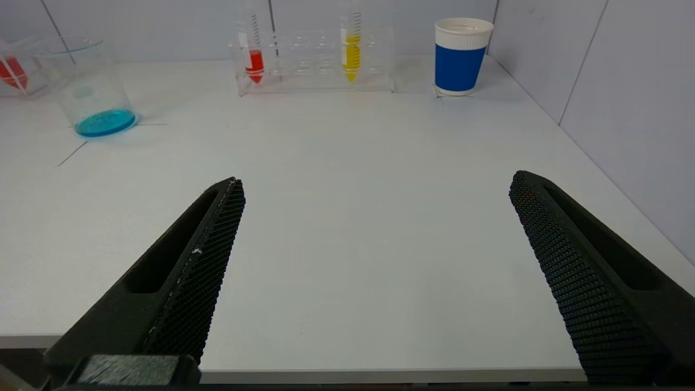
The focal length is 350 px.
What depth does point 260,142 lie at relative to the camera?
0.422m

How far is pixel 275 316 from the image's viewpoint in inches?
9.44

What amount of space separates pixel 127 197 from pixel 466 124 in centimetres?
39.1

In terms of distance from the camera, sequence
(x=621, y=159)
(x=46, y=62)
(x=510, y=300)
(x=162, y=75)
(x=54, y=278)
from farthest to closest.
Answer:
(x=162, y=75) > (x=46, y=62) > (x=621, y=159) > (x=54, y=278) > (x=510, y=300)

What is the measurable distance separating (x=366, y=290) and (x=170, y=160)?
0.280 meters

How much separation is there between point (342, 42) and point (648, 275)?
49.3 cm

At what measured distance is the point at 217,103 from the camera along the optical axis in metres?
0.513

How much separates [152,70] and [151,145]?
299 millimetres

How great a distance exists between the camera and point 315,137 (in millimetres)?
428

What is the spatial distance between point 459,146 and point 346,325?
25.7cm

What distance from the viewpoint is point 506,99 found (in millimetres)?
501

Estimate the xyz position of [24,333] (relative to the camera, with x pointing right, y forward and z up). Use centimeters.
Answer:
(-21.7, 23.4, -8.8)

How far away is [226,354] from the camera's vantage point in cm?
21.9

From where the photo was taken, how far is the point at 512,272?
26.3 cm

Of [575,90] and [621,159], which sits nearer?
[621,159]

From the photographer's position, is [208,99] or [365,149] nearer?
[365,149]

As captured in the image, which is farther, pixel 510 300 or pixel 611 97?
pixel 611 97

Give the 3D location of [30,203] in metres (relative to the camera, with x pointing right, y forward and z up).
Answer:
(-0.313, 0.343, -0.003)

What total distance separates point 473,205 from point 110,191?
1.169 ft

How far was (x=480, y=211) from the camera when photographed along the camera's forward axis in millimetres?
317

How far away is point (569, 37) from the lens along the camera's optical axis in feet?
1.353

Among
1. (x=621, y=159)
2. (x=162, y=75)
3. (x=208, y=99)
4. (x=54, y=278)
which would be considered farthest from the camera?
(x=162, y=75)

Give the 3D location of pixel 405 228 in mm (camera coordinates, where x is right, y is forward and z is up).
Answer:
(47, 303, -25)
